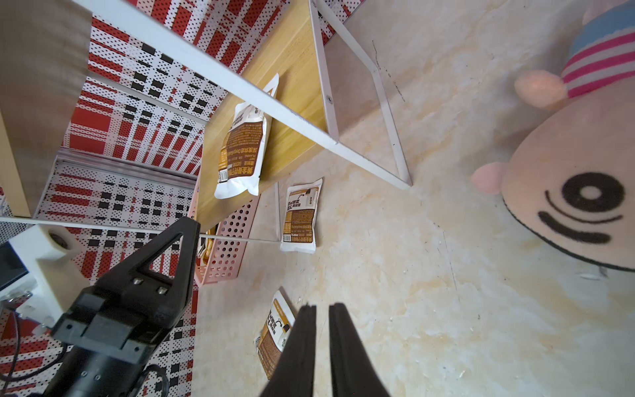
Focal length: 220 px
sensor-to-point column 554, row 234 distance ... 14.7 cm
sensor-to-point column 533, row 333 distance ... 19.0 cm
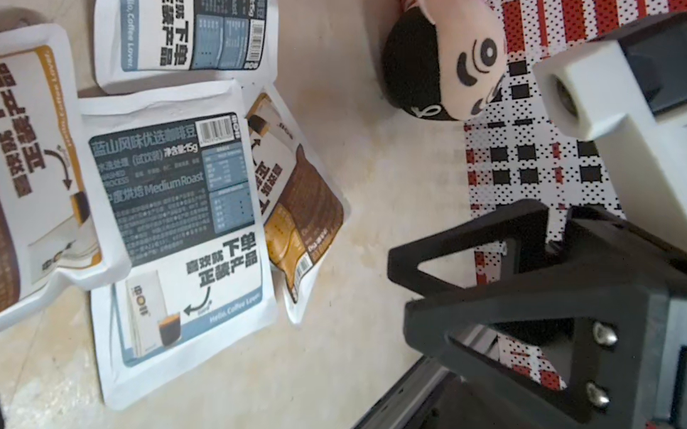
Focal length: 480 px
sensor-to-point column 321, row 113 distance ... 36.4 cm
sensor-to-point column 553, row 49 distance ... 71.3 cm
